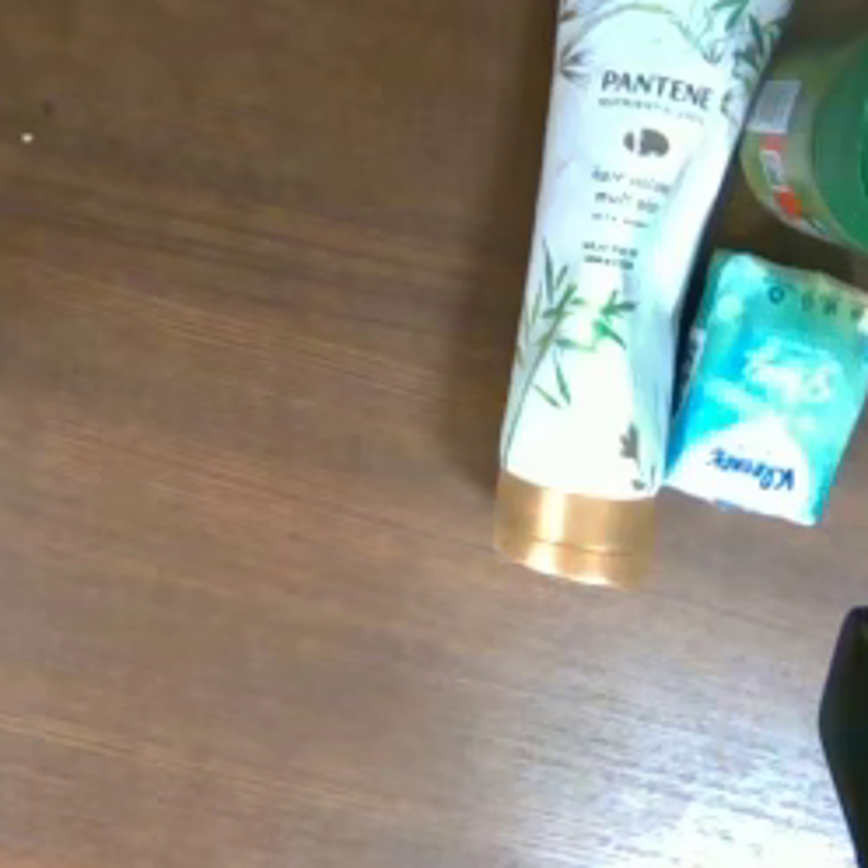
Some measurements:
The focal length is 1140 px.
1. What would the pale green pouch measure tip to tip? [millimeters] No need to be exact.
74 mm
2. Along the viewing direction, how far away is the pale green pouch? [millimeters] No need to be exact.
335 mm
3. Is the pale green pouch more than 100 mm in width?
No
